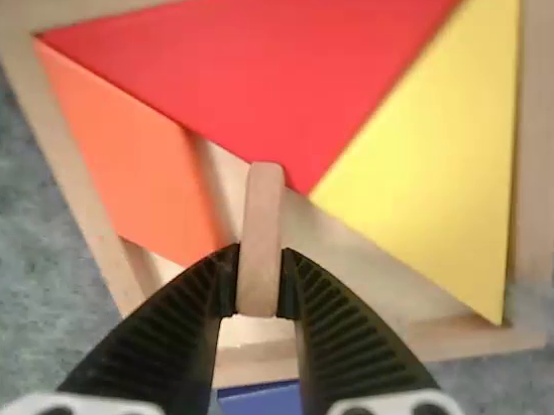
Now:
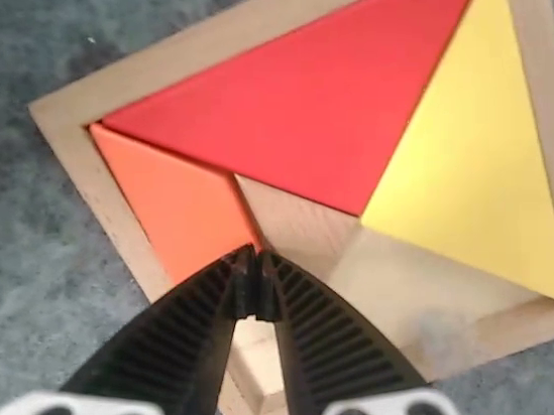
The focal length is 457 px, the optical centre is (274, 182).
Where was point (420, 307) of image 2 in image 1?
hidden
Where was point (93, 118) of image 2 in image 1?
[44, 27]
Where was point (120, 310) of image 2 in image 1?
[53, 238]
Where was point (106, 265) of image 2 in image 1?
[41, 188]
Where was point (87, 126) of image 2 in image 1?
[37, 35]
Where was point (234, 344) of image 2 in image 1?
hidden
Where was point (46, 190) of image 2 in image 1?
out of view
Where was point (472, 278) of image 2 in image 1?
[416, 279]
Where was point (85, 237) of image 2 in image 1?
[22, 154]
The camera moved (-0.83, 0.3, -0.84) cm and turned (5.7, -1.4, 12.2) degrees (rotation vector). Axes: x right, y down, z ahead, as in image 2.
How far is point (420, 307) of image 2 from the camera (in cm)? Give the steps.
Same point in image 1: hidden, so can't triangulate
Estimated depth ≈ 14.2 cm
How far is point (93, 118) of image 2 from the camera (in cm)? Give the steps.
Same point in image 1: (44, 27)
Lens distortion: small
Corrected for the turn = (44, 27) rotated by (-5.7, 1.4, -12.2) degrees = (41, 126)
Parallax in x = 41 − 93 = -52 px
Pixels from centre = 41 − 274 = -233 px
Depth = (focal length × move right − pixels from centre × move ahead) / parallax = (457 × (-0.83) − (-233) × (-0.84)) / (-52) = (-379.31 − 195.72) / (-52) = -575.03 / (-52) = 11.1 cm
